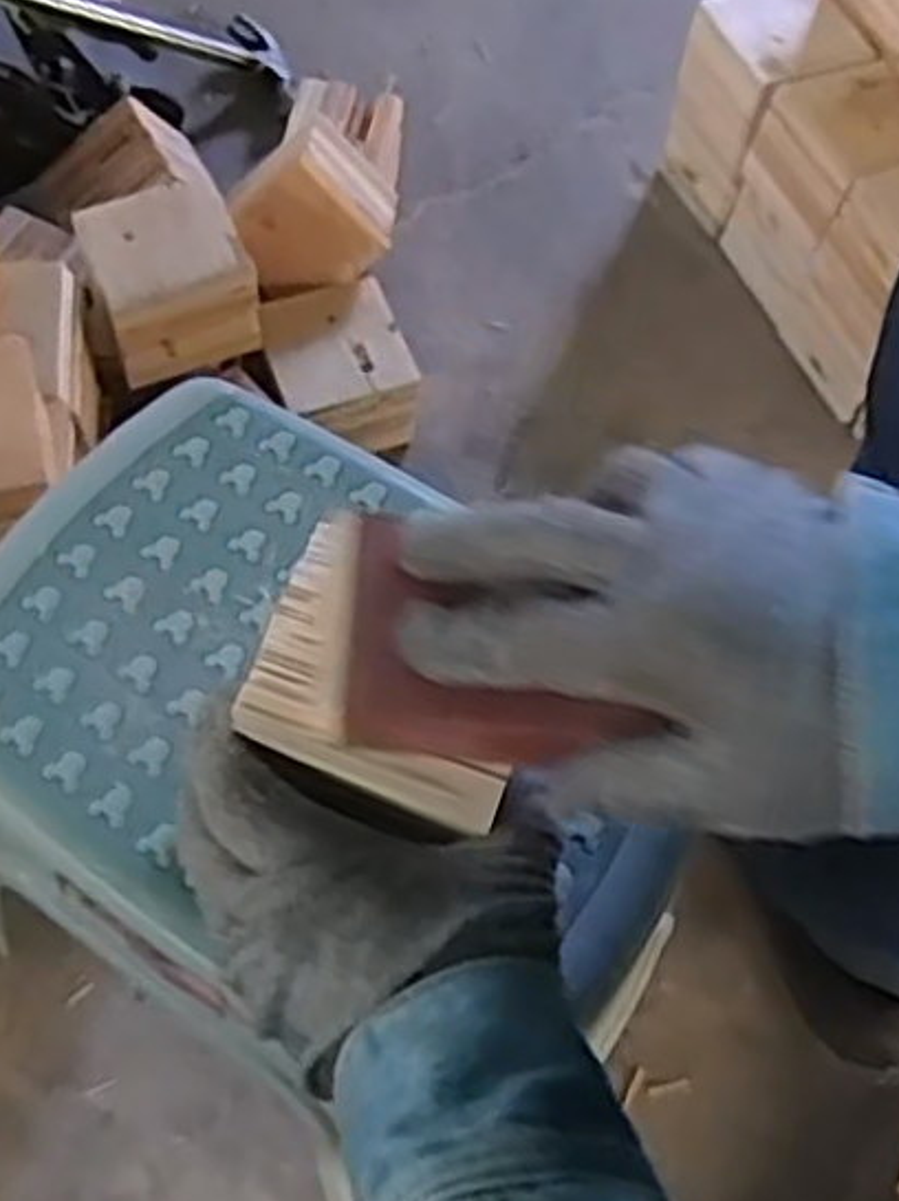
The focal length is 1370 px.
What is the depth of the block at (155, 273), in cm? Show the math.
Endpoints: (140, 191), (202, 371)
Physical span ≈ 12.2 cm
Span in the image = √((202 - 140)² + (371 - 191)²) = 190 px
Distance = focal length · physical span / span in the image = 1370 · 12.2 / 190 = 88.0 cm
